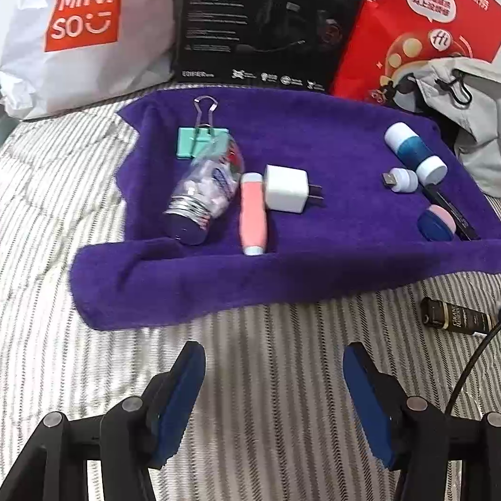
- If you reflected this image in a mirror held along its side edge, would the reflection show the white charger plug to the right or left of the green binder clip?
- Left
- Rejecting the object shown lower in the frame, which of the pink-and-blue capsule at (436,225) or the green binder clip would be chosen?
- The green binder clip
- If a detector's box for the blue-and-white cylinder at (415,153) landed squarely on the pink tube, is the box displaced to the right or left of where it belongs?
- Left
- If the photo were cut along a vertical line running between the white charger plug and the dark bottle at (457,317), which piece would hold the white charger plug, the right or left one?
- Left
- Suppose the robot spins its wrist half a turn around the camera's viewing axis. Would the dark bottle at (457,317) then appear right or left of the pink tube?
- Left
- Taking min over x of the image's centre point and the pink-and-blue capsule at (436,225), which would be picked, the centre or the object?
- The centre
